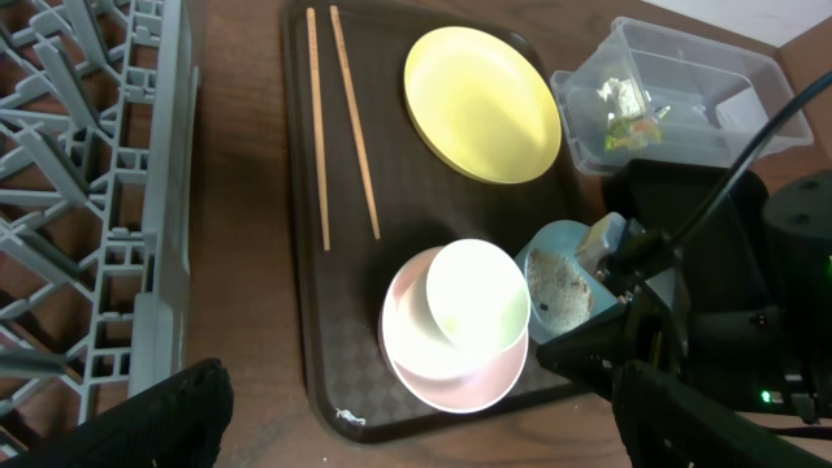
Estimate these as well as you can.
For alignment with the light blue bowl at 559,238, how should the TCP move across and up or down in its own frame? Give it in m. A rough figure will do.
right 0.13 meters; down 0.10 meters
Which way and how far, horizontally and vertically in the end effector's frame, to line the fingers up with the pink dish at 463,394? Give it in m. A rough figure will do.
right 0.03 meters; down 0.17 meters
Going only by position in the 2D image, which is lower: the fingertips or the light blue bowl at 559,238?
the fingertips
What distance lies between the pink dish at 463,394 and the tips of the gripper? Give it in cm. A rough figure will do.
23 centimeters
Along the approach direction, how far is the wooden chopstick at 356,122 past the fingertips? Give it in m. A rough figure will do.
0.32 meters
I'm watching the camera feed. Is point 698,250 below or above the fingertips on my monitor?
above
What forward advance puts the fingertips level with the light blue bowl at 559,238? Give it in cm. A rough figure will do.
27 centimeters
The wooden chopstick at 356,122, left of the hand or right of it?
left
